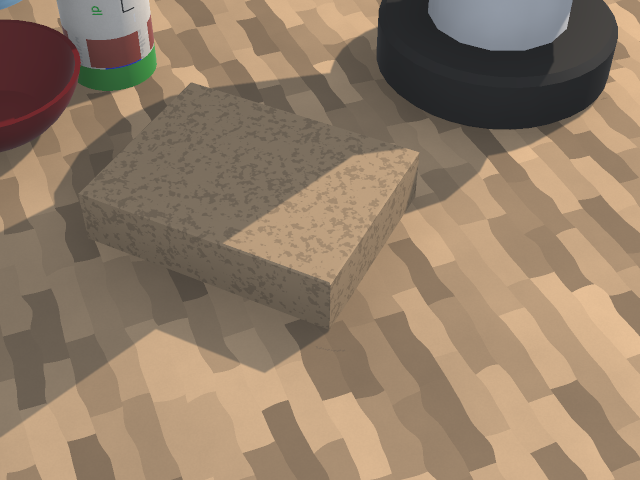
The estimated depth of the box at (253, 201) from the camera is 460 millimeters.
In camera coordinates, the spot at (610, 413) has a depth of 413 millimeters.
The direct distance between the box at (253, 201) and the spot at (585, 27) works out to 231 millimeters.
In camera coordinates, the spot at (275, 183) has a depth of 470 millimeters.
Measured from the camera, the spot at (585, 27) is 561 millimeters away.
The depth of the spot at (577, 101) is 547 millimeters.
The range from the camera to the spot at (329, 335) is 443 millimeters.
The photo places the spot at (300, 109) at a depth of 562 millimeters.
